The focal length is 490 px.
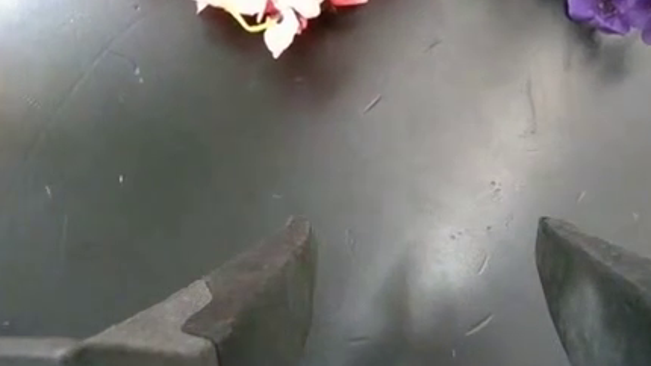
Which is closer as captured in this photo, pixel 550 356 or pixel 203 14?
pixel 550 356

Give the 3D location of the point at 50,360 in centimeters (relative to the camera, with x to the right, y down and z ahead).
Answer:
(-1.9, 1.3, 3.8)

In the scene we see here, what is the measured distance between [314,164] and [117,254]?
0.263 ft

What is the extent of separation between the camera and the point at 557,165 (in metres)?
0.20

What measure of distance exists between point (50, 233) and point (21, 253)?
11mm

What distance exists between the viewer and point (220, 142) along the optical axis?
0.665 ft

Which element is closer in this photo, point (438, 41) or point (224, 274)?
point (224, 274)

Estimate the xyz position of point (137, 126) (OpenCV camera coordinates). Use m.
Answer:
(-0.074, -0.023, 0.204)

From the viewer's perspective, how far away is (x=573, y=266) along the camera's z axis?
0.08 m

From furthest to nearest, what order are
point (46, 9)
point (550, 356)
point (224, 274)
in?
point (46, 9) → point (550, 356) → point (224, 274)

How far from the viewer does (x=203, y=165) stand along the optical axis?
0.659 feet

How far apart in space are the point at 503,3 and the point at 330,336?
0.17 m

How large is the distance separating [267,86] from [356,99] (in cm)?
3.8

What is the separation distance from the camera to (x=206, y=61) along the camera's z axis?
0.21 metres

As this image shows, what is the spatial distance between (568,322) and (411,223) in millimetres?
110

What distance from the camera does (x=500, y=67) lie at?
210mm

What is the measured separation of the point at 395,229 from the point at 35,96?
0.15 metres

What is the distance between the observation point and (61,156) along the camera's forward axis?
0.661ft

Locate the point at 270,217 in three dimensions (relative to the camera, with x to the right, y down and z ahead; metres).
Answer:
(-0.021, 0.013, 0.196)

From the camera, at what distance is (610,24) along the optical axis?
0.661 feet

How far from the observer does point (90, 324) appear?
7.42 inches

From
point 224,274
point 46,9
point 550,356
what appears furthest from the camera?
point 46,9
